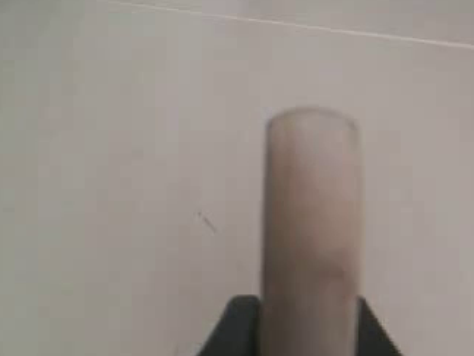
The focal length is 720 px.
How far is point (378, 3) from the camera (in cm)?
86.8
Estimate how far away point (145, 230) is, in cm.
44.8
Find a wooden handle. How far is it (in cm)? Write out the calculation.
Position in the image: (313, 198)
Edges: (261, 317), (356, 321)
Size in the image = √((356 - 261)² + (321 - 317)²) = 95 px
Physical size ≈ 1.1 cm
Distance from the camera = focal length · physical size / size in the image = 720 · 1.1 / 95 = 8.3 cm
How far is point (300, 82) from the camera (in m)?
0.654
